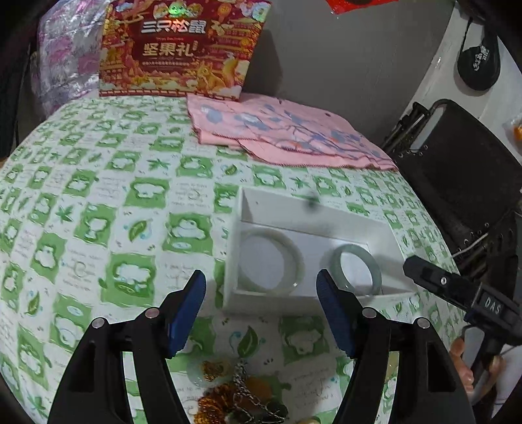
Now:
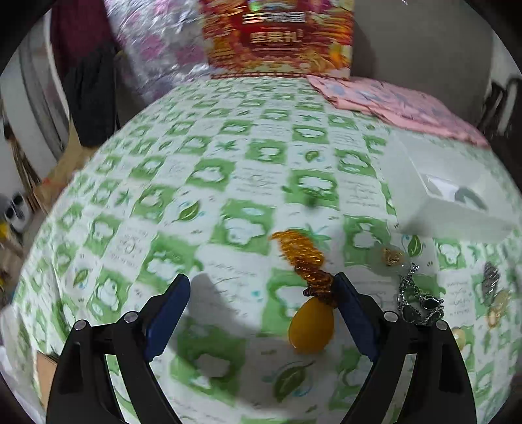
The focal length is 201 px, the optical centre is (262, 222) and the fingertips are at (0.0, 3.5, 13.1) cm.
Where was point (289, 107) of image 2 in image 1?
[144, 146]
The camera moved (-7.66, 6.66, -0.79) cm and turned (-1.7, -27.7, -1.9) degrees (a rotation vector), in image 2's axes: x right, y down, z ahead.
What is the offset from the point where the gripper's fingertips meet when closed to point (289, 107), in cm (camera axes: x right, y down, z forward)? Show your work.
In image 1: (144, 146)
Lens distortion: too large to triangulate
Depth by eye ≈ 27.5 cm
Right of the camera ≈ 4.2 cm
Down from the camera ≈ -18.0 cm
Offset = (right, down, depth) − fingertips = (4.2, -18.0, 27.5) − (0.0, 3.5, 13.1) = (4.2, -21.5, 14.4) cm
Between the fingers? no
